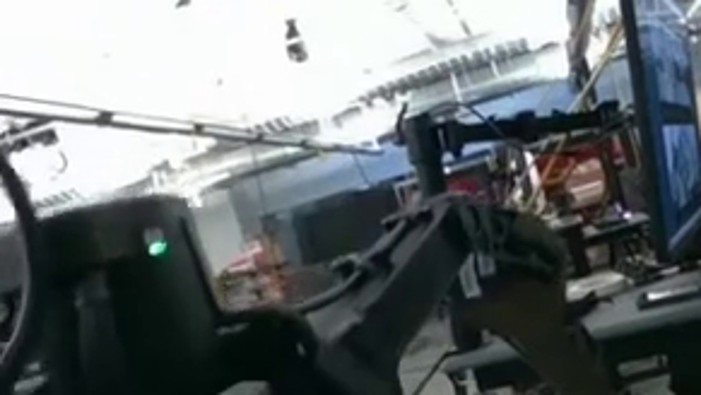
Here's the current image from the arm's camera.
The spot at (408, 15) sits 5.28 m from the camera.
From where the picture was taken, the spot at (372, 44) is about 5.27 m away.
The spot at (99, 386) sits 0.25 m from the camera.
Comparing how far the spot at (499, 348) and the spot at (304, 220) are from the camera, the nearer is the spot at (499, 348).
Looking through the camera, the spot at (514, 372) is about 1.18 m away.
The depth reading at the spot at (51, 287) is 0.26 m.
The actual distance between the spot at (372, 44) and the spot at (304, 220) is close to 1.24 m.
